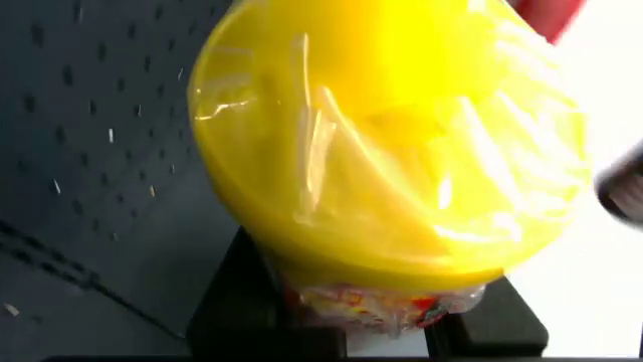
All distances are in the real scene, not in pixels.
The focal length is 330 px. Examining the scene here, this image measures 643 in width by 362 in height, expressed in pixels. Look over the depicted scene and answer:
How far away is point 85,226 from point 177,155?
98 mm

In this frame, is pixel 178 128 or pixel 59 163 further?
pixel 178 128

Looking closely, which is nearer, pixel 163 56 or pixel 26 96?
pixel 26 96

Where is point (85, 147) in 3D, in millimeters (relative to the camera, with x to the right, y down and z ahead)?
(-160, -29, 227)

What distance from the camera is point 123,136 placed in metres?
0.252

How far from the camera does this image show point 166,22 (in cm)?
25.3

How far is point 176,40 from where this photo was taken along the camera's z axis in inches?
10.60

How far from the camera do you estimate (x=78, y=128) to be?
0.218 m

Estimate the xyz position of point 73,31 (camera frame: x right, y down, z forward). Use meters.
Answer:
(-0.145, -0.093, 0.195)

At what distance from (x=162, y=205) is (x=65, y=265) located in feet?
0.274

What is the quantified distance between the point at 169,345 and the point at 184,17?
0.253m

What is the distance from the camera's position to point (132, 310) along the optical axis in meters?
0.254

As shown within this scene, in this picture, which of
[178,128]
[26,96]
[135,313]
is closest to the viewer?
[26,96]

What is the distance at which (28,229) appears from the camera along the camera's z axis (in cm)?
21.2

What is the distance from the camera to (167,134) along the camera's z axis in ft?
0.966

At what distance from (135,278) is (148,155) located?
101 mm

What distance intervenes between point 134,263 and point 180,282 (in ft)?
0.142

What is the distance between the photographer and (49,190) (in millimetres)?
215

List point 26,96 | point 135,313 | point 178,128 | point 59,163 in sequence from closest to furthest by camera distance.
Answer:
point 26,96 < point 59,163 < point 135,313 < point 178,128

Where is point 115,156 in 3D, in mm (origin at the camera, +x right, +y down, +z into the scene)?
(-155, -25, 252)

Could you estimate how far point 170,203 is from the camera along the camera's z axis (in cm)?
30.4

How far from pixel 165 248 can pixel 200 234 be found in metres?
0.030

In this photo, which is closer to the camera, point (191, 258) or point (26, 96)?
point (26, 96)
